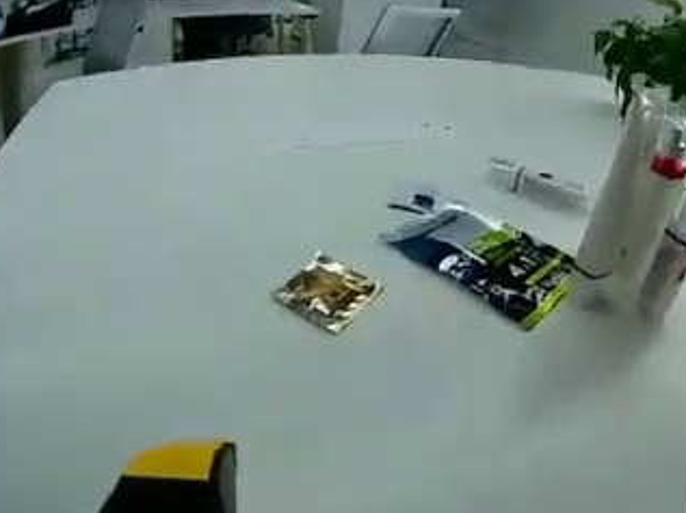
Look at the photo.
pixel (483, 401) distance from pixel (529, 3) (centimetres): 337.0
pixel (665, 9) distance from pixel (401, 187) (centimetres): 254.5
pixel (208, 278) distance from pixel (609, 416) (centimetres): 31.4
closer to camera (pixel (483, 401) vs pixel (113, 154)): pixel (483, 401)
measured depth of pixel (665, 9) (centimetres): 184.0
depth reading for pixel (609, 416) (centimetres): 24.9
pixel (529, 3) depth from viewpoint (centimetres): 275.2
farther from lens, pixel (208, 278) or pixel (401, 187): pixel (401, 187)
